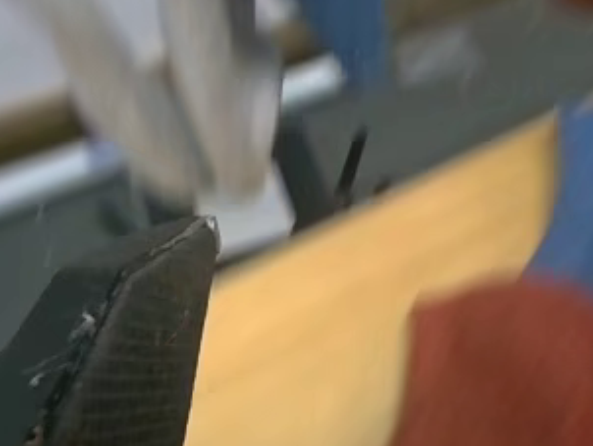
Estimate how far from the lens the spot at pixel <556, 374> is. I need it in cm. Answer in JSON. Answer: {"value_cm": 19.9}
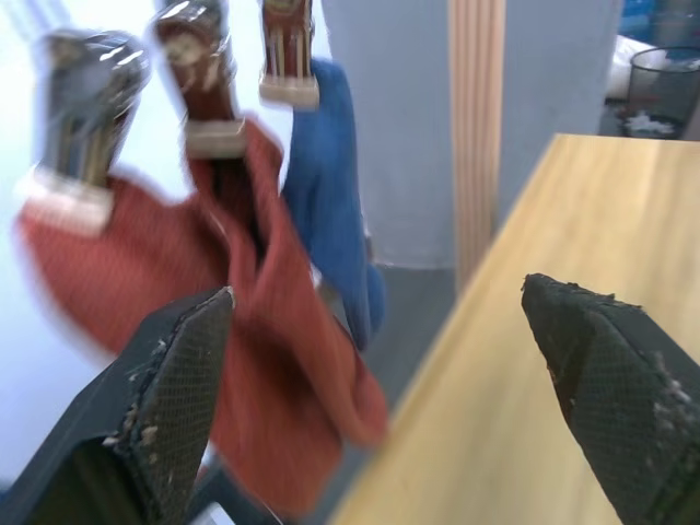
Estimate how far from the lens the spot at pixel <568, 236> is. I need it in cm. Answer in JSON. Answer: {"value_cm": 36.5}
